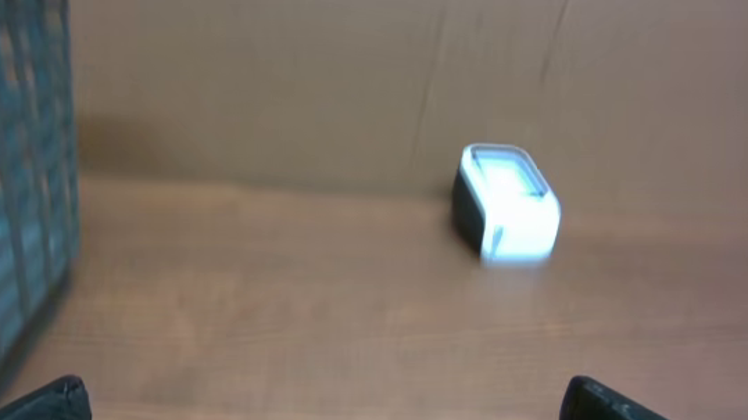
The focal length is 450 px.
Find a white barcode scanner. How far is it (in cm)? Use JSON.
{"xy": [504, 208], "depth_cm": 47.5}
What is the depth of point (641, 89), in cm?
56.9
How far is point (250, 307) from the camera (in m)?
0.392
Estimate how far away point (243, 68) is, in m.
0.546
